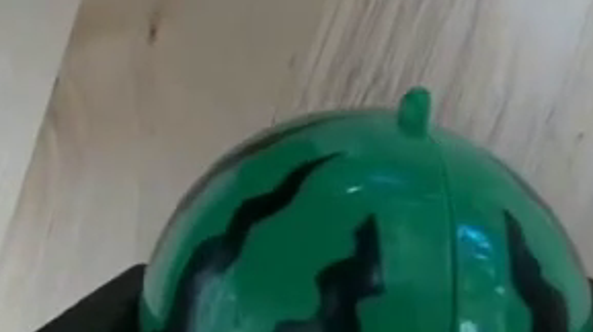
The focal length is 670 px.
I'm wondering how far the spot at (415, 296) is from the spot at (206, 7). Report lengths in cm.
Approximately 8 centimetres.
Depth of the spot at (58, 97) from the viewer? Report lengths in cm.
Approximately 14 centimetres.
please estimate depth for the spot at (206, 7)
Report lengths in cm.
Approximately 13 centimetres.
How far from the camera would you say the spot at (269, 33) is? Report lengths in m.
Approximately 0.13 metres.
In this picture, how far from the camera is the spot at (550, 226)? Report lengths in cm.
Approximately 8 centimetres.
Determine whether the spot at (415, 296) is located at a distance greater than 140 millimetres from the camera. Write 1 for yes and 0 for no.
0
